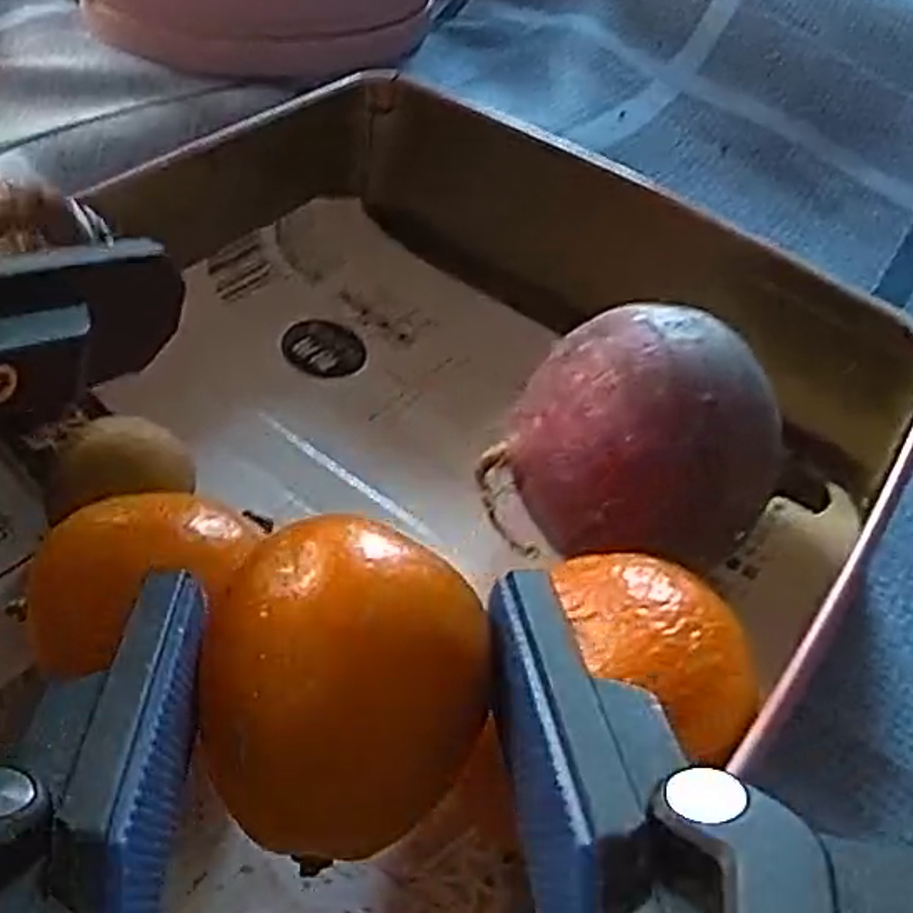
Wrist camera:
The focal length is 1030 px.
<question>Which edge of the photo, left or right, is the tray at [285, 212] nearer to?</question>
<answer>left</answer>
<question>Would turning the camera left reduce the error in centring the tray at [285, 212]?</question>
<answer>yes</answer>
